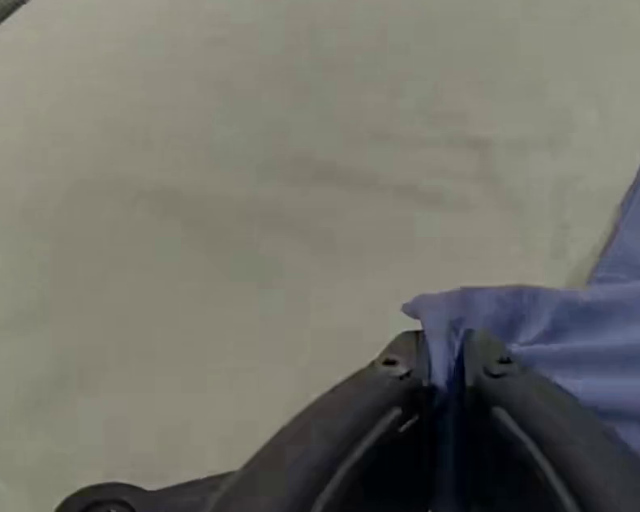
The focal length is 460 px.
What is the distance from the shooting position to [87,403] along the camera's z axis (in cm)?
21.5

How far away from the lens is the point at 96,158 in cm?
32.1

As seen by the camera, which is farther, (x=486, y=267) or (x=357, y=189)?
(x=357, y=189)

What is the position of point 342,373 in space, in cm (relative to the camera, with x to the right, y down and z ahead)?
(0.8, 5.1, 20.1)

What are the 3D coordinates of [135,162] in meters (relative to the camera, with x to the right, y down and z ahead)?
(-0.131, -0.058, 0.310)

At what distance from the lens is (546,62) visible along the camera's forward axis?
29.0 centimetres

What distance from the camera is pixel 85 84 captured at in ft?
1.294

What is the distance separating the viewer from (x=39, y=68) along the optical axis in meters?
0.447

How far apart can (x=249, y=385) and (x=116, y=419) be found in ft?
0.230

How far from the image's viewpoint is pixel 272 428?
194mm

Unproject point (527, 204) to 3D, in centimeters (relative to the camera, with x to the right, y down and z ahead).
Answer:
(10.9, -2.5, 22.7)

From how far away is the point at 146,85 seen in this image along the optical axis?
36.8cm

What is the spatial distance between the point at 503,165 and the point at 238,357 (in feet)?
0.576

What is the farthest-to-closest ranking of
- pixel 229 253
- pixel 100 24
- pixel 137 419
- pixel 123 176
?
pixel 100 24, pixel 123 176, pixel 229 253, pixel 137 419

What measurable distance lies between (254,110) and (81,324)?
182mm

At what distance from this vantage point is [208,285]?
241mm

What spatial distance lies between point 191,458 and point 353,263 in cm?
12.0

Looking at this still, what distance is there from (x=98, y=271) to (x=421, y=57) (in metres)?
0.269

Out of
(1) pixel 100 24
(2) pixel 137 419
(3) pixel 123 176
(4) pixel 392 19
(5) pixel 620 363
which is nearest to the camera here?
(5) pixel 620 363

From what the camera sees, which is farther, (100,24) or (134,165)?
(100,24)

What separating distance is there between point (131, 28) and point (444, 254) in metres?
0.431

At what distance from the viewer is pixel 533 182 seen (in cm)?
23.3

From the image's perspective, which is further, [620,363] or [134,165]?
[134,165]
